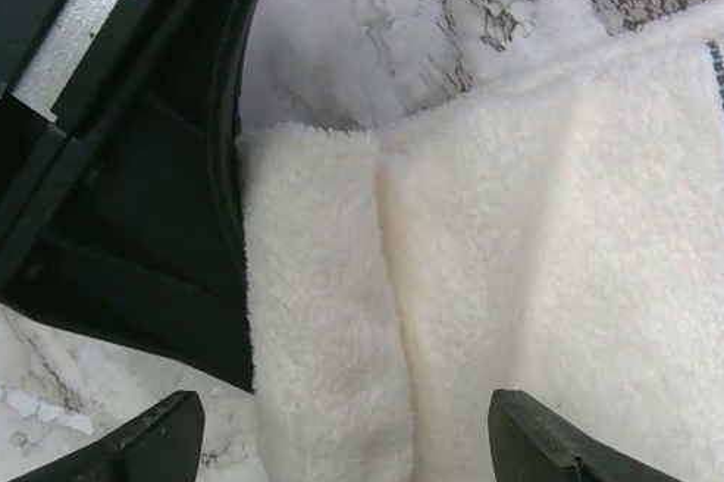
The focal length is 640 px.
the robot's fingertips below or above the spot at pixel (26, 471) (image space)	above
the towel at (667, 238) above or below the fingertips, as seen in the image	above
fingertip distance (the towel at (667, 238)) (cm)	10.7
